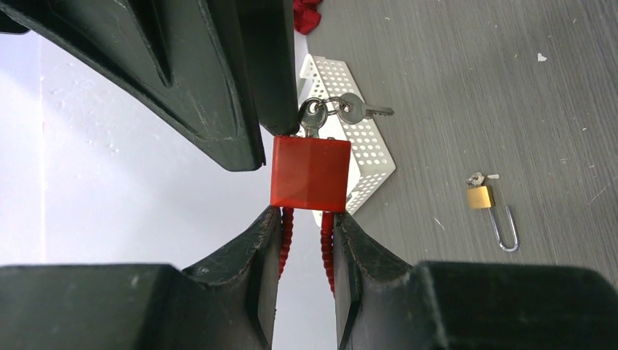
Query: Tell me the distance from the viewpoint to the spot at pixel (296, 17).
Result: 790 millimetres
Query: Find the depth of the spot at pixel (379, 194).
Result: 584 millimetres
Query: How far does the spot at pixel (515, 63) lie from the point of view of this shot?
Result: 336 millimetres
